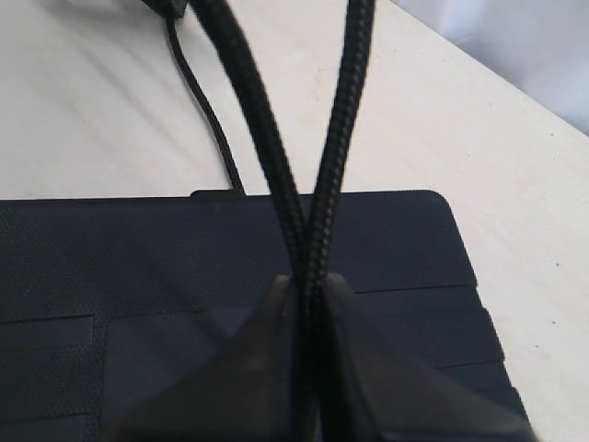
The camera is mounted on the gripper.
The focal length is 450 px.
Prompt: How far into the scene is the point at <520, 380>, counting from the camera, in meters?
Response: 0.288 m.

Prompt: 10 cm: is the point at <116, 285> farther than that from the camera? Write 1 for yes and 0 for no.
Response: 1

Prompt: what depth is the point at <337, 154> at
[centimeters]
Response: 10.6 cm.

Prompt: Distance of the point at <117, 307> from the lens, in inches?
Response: 7.6 in.

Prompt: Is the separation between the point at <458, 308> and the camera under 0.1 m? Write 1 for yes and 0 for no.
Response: 0

